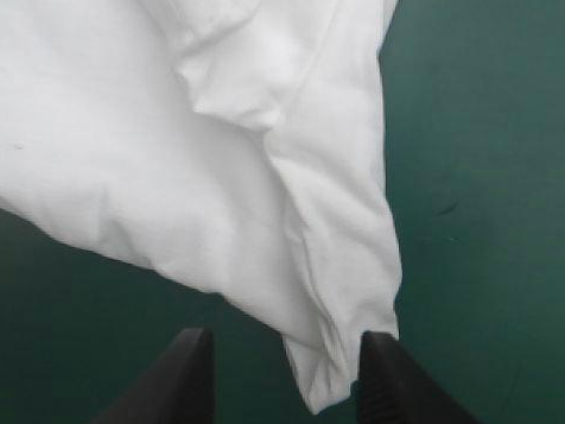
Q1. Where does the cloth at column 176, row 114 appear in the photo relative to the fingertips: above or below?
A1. Above

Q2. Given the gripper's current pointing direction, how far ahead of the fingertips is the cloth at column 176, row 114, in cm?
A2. About 10.8 cm

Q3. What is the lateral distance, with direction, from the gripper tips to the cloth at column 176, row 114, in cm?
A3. 3.9 cm left

